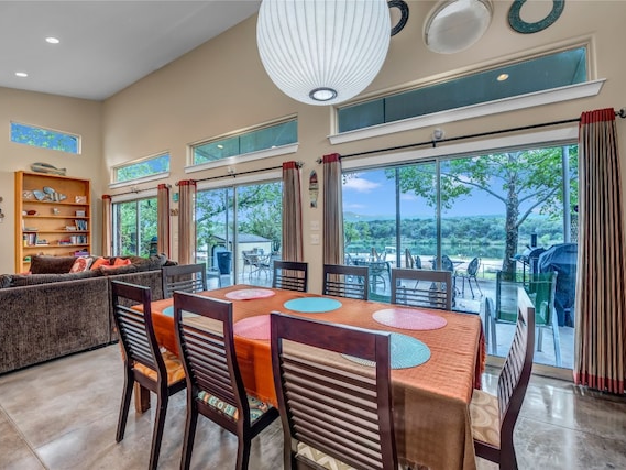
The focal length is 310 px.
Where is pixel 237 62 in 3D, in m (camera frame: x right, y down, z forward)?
(-1.21, -2.73, 4.84)

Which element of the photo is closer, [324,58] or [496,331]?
[324,58]

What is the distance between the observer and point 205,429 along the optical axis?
6.79ft

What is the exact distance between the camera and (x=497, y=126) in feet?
9.59

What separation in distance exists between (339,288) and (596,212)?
2.14 meters

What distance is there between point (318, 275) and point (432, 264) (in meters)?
1.40

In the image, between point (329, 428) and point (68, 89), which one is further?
point (68, 89)

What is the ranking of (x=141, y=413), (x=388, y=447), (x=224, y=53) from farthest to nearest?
(x=224, y=53), (x=141, y=413), (x=388, y=447)

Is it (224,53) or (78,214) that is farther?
(78,214)

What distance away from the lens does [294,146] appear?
13.7 feet

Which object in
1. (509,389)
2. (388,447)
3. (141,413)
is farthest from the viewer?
(141,413)

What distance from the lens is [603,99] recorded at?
255cm

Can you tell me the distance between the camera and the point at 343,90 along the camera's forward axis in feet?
5.67

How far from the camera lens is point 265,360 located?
4.56 ft

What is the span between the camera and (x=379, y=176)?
3.73 m

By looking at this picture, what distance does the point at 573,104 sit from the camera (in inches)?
104

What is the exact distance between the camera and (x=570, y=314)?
2.88 m

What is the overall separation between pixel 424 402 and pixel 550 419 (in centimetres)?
185

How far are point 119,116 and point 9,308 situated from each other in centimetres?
567

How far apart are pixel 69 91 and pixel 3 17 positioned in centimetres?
270

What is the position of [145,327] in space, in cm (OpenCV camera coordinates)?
(-89, 49, 162)

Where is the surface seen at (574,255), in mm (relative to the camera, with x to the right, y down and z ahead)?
(2335, 187, 2791)

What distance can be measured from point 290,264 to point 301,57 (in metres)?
1.86
